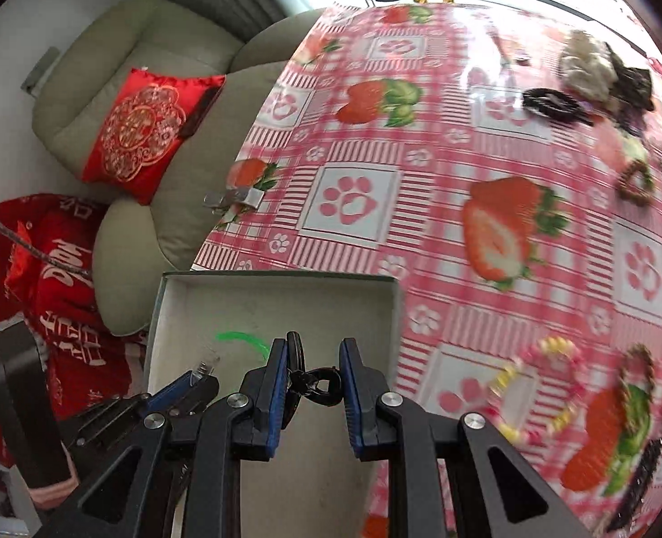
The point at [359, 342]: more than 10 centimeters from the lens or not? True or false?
true
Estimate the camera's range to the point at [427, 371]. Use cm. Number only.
15.7
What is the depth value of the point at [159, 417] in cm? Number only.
6.2
